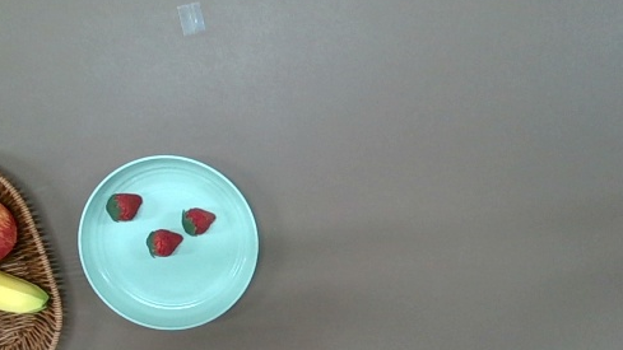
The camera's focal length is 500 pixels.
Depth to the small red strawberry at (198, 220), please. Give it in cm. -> 54.6 centimetres
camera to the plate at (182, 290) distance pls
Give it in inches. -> 22.7 inches
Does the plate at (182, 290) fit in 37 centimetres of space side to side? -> Yes
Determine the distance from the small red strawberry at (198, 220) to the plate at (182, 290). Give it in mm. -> 88 millimetres
